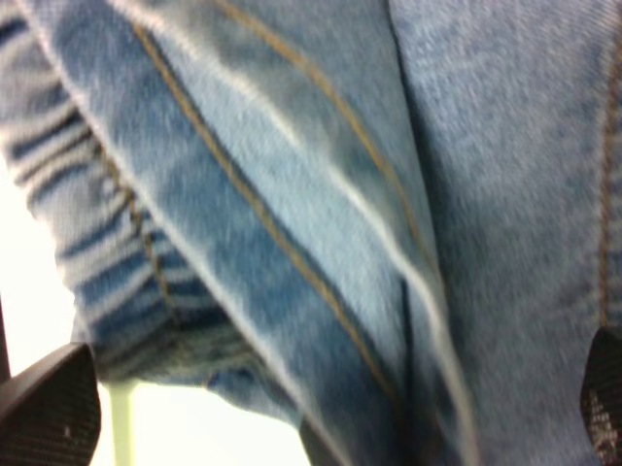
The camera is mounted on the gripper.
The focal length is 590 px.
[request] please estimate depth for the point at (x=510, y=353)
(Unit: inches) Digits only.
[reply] 6.0
